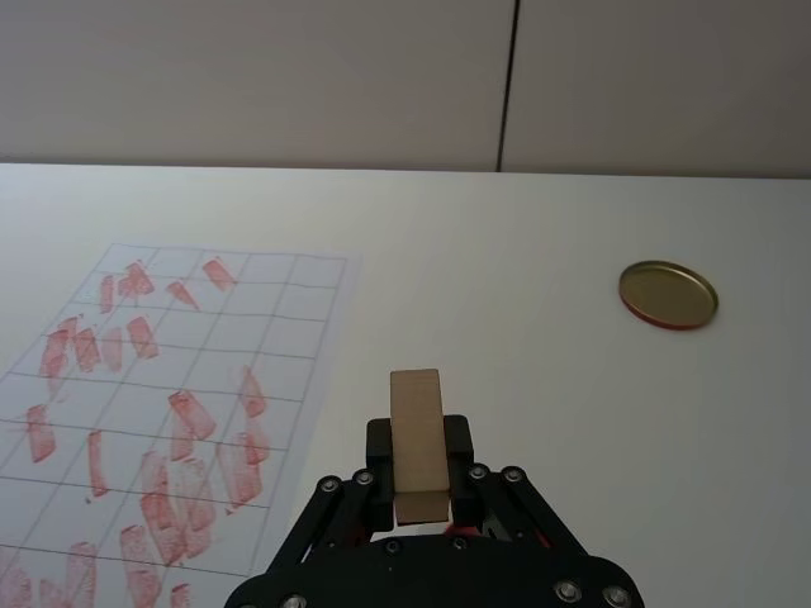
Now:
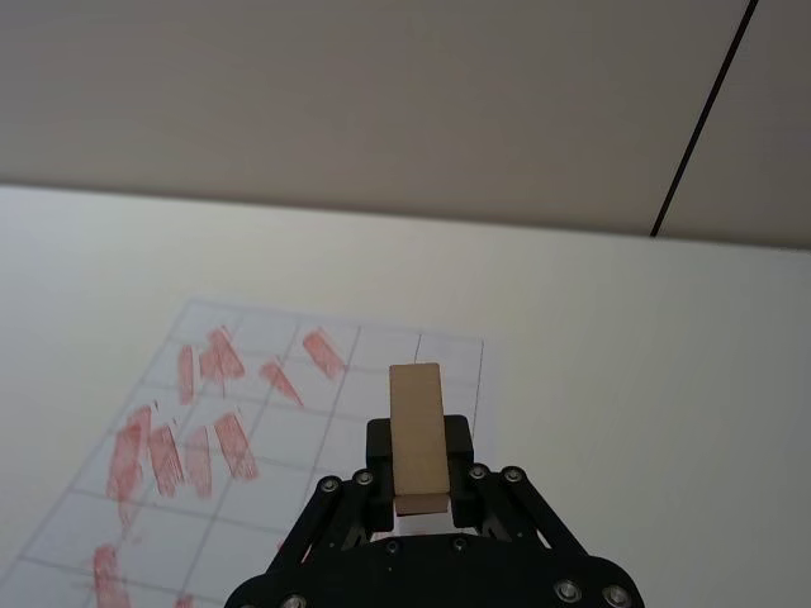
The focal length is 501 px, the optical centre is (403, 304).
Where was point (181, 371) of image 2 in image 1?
[103, 292]
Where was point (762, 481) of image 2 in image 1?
[540, 337]
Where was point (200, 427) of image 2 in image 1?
[116, 327]
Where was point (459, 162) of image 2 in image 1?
[335, 131]
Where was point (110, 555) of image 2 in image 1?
[41, 410]
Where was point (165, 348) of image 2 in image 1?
[91, 278]
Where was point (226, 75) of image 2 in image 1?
[139, 67]
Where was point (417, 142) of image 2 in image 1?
[299, 116]
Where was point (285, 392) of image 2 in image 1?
[185, 300]
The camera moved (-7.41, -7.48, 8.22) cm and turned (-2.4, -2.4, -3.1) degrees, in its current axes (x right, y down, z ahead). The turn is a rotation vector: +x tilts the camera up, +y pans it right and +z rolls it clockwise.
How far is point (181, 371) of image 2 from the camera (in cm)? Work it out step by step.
Same point in image 1: (103, 292)
Lens distortion: small
Corrected for the turn = (103, 292) rotated by (2.4, 2.4, 3.1) degrees = (132, 256)
Shift in y = 256 - 371 = -115 px
Pixels from centre = 256 - 304 = -48 px
Depth = (focal length × move down - pixels from centre × move ahead) / shift = (501 × (-7.48) - (-48) × 8.22) / (-115) = (-3747.48 - (-394.56)) / (-115) = -3352.92 / (-115) = 29.2 cm
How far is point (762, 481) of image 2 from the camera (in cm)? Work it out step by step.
Same point in image 1: (540, 337)
Lens distortion: small
Corrected for the turn = (540, 337) rotated by (2.4, 2.4, 3.1) degrees = (561, 324)
Shift in x = 561 - 762 = -201 px
Pixels from centre = 561 - 403 = 158 px
Depth = (focal length × move right - pixels from centre × move ahead) / shift = (501 × (-7.41) - 158 × 8.22) / (-201) = (-3712.41 - 1298.76) / (-201) = -5011.17 / (-201) = 24.9 cm
